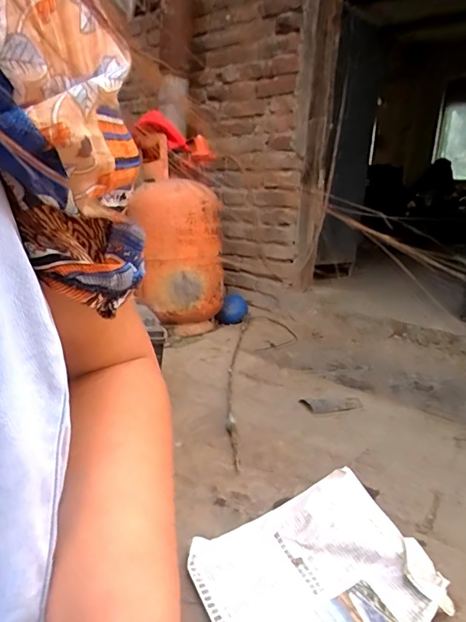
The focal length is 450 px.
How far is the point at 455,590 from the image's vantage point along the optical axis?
1.872ft

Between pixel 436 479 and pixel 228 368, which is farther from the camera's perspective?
pixel 228 368

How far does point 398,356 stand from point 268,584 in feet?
2.973

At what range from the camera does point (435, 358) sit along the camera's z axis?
138.3cm

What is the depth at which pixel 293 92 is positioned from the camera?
1688 millimetres

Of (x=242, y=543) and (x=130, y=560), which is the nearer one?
(x=130, y=560)

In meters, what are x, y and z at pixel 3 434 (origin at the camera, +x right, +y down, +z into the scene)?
(-0.087, 0.047, 0.172)

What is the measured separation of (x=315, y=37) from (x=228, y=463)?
1.636 meters

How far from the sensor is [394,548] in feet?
1.841

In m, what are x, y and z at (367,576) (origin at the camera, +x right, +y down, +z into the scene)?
(0.163, 0.323, 0.552)

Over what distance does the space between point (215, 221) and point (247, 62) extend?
709 mm

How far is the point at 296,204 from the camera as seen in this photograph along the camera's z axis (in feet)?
5.671

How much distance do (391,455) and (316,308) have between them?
0.864 metres

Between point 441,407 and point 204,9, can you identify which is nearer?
point 441,407

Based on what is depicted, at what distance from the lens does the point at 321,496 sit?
2.069 ft

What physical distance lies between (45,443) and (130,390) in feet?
0.293

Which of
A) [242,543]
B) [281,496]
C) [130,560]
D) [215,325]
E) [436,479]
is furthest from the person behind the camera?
[215,325]

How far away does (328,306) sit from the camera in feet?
5.784

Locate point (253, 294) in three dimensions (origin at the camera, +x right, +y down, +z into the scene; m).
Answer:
(0.084, -0.068, 1.842)

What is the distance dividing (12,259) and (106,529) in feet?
0.410

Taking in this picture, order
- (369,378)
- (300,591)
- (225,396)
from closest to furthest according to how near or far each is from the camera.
(300,591)
(225,396)
(369,378)

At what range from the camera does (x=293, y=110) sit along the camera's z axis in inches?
66.75

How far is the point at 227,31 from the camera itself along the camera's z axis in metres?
1.818
